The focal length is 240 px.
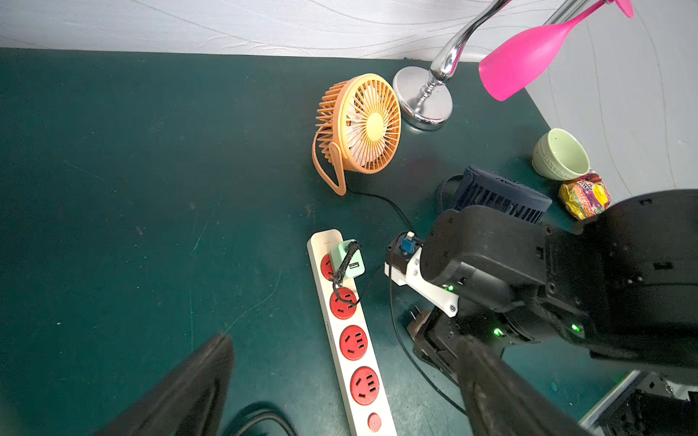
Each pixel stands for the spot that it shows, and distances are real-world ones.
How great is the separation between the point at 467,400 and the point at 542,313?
0.096m

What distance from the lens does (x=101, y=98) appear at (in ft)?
1.110

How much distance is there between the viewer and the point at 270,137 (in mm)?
396

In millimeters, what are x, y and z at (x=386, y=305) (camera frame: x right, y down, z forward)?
(60, 128, 356)

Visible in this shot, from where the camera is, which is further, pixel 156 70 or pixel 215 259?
pixel 156 70

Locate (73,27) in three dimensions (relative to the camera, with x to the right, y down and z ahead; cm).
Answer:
(-37.6, -23.8, 33.7)

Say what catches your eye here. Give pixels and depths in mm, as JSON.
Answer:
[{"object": "orange fan", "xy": [362, 124], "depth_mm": 336}]

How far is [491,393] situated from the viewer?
76 millimetres

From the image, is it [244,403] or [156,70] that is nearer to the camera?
[244,403]

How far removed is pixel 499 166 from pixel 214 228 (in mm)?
566

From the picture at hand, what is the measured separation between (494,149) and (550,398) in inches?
17.40

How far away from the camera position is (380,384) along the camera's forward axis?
0.292 meters

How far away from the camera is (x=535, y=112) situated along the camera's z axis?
2.178 feet

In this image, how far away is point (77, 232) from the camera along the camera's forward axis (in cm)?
27.9

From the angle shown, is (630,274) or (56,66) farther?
(56,66)

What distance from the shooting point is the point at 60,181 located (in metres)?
0.291

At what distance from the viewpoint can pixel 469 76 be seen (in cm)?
62.5

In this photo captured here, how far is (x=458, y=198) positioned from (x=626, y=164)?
1.773 ft
